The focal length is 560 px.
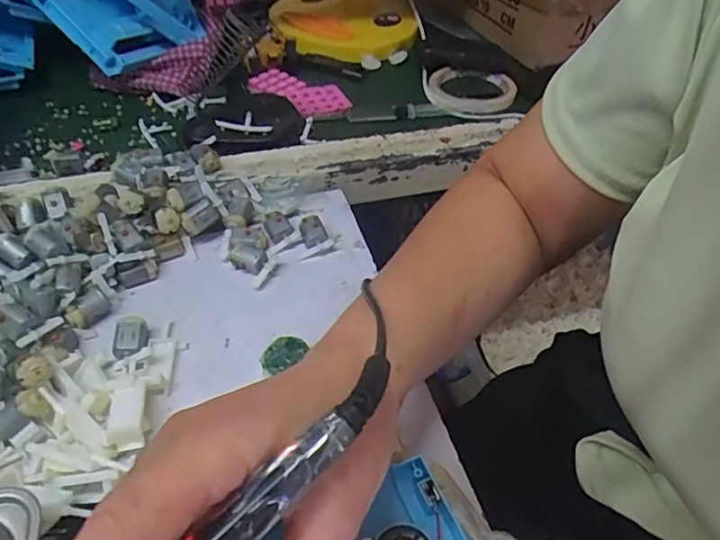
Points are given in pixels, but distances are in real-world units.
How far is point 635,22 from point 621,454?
0.256 meters

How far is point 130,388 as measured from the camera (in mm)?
341

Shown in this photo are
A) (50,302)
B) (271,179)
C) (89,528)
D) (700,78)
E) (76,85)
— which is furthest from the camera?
(76,85)

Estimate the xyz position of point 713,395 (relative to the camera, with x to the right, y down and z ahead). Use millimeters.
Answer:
(149, 53, 236)

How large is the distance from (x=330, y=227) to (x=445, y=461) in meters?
0.221

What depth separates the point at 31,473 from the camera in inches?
12.15

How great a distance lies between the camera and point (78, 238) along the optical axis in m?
0.409

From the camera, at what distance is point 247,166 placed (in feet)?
1.673

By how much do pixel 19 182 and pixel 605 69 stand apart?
0.466 metres

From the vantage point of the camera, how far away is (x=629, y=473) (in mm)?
354

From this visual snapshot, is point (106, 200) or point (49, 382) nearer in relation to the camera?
point (49, 382)

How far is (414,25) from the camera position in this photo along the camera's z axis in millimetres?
724

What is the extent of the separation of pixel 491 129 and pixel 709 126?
33.5 cm

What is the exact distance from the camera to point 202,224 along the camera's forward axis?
1.464 feet

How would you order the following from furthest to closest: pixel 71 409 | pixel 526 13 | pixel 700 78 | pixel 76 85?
1. pixel 526 13
2. pixel 76 85
3. pixel 71 409
4. pixel 700 78

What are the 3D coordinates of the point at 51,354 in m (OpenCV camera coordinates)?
(-0.196, 0.053, 0.356)

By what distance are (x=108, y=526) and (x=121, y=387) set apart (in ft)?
0.682

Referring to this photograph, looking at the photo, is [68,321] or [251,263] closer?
[68,321]

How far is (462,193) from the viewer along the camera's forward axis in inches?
14.69

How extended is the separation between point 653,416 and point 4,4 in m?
0.700

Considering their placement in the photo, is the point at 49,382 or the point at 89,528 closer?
the point at 89,528

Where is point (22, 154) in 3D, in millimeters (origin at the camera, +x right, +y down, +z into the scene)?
(-313, -107, 519)

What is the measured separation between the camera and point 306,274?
440 mm
